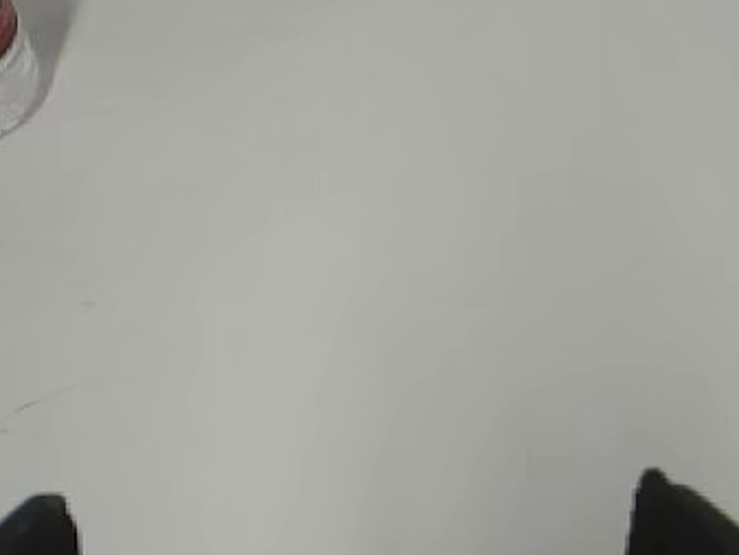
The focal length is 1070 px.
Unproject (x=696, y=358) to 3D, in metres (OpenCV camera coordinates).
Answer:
(0.116, 0.029, 0.383)

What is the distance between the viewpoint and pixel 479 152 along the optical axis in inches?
17.59

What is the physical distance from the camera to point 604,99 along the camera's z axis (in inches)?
18.13

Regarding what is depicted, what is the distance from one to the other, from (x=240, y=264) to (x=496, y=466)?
129 mm

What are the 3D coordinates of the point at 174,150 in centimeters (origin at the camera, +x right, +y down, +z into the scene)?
(-8.2, -5.3, 45.7)

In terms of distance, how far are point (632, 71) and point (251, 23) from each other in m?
0.172

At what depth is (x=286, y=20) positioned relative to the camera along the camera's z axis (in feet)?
1.643

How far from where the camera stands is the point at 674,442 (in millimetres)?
364

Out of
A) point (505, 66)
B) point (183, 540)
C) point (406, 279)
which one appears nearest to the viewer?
point (183, 540)

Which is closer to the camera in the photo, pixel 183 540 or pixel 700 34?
pixel 183 540

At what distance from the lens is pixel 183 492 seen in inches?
14.27

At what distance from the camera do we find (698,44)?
476 mm

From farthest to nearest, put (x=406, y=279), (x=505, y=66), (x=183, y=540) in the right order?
(x=505, y=66) → (x=406, y=279) → (x=183, y=540)

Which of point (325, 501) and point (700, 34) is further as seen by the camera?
point (700, 34)

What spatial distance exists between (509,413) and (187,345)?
0.398ft

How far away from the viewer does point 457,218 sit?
1.400 ft

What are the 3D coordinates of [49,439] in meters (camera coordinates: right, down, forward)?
(-0.113, 0.057, 0.377)

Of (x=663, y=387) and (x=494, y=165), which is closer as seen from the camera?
(x=663, y=387)

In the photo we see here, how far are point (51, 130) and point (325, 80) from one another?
12.0 cm

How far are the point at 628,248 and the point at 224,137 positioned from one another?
0.570 feet

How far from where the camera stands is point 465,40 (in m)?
0.487

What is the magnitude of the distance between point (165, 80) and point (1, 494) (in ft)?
0.665

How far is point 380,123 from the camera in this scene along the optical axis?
1.506 feet
